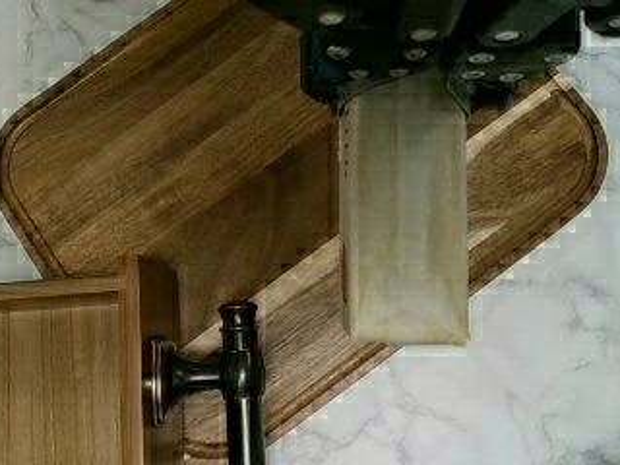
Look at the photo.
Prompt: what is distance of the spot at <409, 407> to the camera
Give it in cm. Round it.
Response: 43 centimeters

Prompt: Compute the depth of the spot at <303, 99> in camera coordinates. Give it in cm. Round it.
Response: 45 centimeters

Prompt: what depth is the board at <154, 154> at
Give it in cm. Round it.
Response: 45 centimeters

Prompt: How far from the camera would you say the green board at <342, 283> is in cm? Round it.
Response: not in this picture

